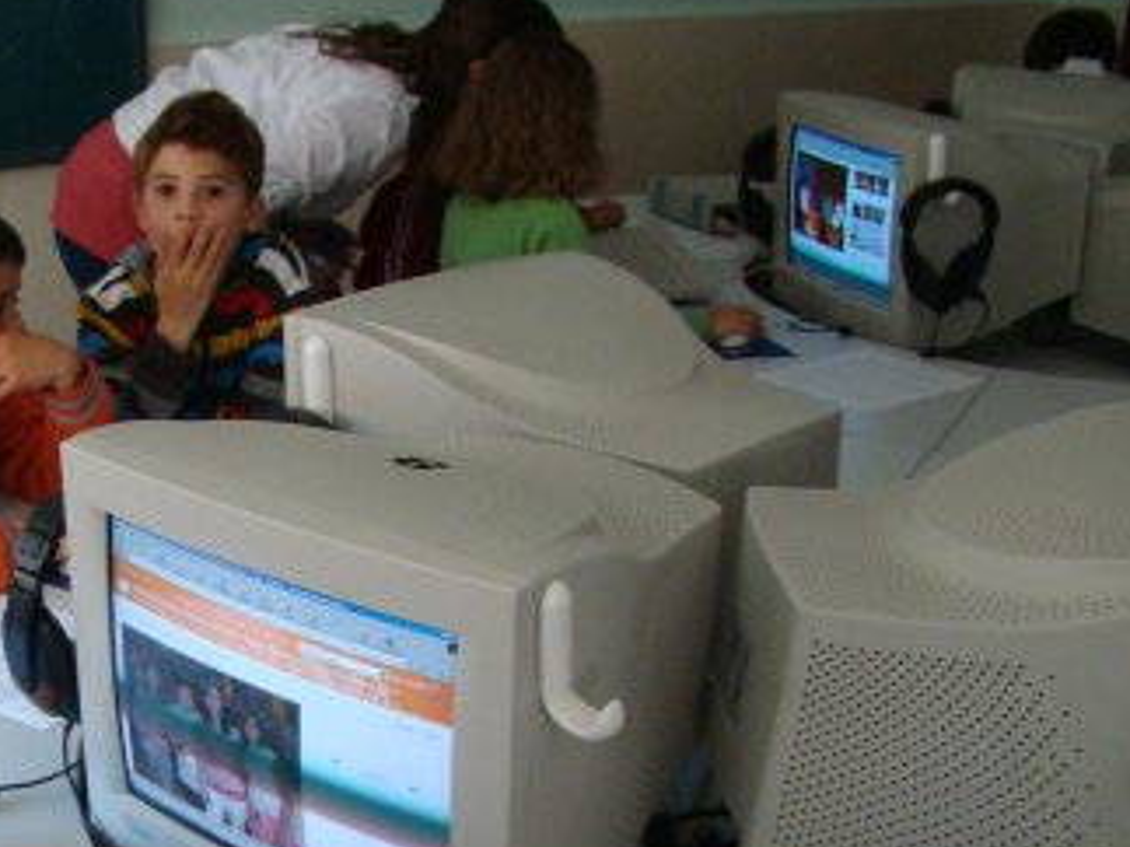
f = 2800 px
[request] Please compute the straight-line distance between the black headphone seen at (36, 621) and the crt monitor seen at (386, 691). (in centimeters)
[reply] 47.3 centimeters
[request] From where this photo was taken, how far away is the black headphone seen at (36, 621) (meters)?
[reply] 2.248 meters
